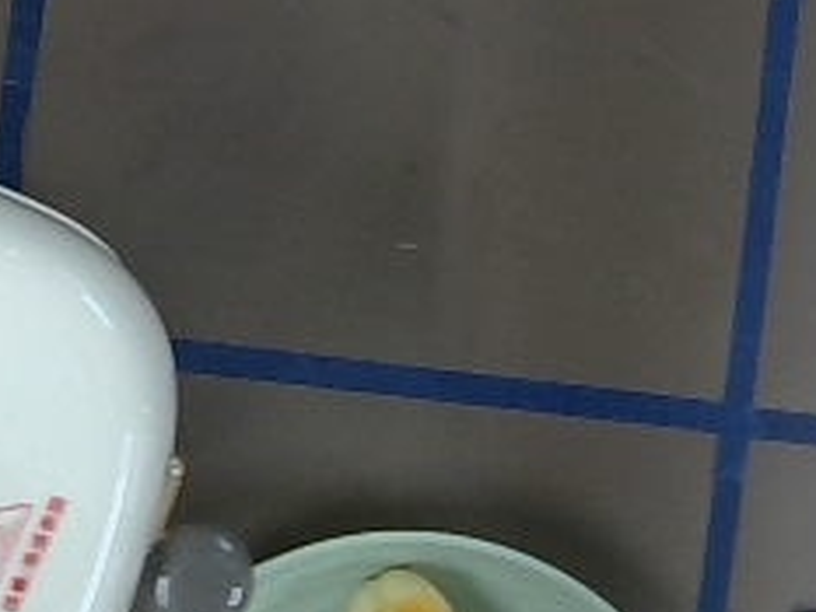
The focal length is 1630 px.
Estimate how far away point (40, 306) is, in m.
0.334
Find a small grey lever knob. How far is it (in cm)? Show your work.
Position in the image: (201, 575)
Edges: (148, 580), (253, 580)
Apparent size = 253 - 148 = 105 px
Physical size ≈ 2.3 cm
Depth = focal length * physical size / apparent size = 1630 * 2.3 / 105 = 35.7 cm
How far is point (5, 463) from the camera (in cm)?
33.1
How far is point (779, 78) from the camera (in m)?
0.515
